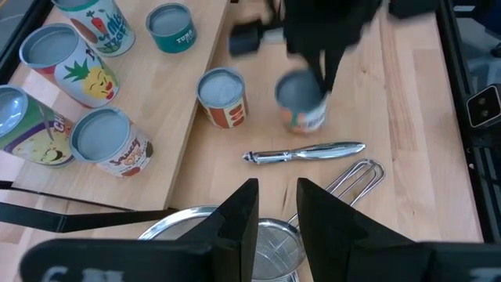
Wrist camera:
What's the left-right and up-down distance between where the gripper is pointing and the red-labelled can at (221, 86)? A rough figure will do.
Left by 53 millimetres / up by 12 millimetres
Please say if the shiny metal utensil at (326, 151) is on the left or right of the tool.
Right
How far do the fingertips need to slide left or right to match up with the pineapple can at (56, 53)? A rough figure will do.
Left by 232 millimetres
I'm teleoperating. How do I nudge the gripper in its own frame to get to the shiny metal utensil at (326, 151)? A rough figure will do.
Right by 87 millimetres / down by 70 millimetres / forward by 220 millimetres
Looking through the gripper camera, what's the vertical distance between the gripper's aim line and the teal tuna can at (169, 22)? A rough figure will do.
Up by 96 millimetres
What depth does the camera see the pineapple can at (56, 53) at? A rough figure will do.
Roughly 283 millimetres
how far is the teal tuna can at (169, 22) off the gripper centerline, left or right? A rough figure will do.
Left by 130 millimetres
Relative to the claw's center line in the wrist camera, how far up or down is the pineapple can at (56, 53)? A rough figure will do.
Up by 55 millimetres
